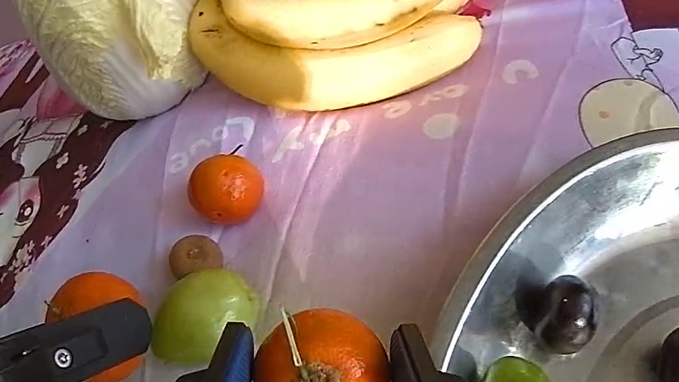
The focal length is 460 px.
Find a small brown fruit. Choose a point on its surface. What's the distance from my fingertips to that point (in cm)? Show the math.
Where the fingertips would meet: pixel (320, 340), depth ≈ 12.9 cm
Small brown fruit: pixel (196, 256), depth ≈ 20.9 cm
Forward = object depth - fingertip depth = 20.9 - 12.9 = 8.0 cm
Right of the fingertips ≈ -5.7 cm
Down from the fingertips ≈ -1.7 cm
Total distance = sqrt(forward^2 + right^2 + down^2) = sqrt(8.0^2 + (-5.7)^2 + (-1.7)^2) = 10.0 cm
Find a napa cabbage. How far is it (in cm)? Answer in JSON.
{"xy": [99, 1], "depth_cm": 20.0}
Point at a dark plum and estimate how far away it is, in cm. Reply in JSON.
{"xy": [562, 313], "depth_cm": 14.2}
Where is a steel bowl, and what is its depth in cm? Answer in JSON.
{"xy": [645, 154], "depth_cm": 15.0}
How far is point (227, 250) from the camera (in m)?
0.227
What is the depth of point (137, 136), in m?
0.299
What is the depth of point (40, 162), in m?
0.326
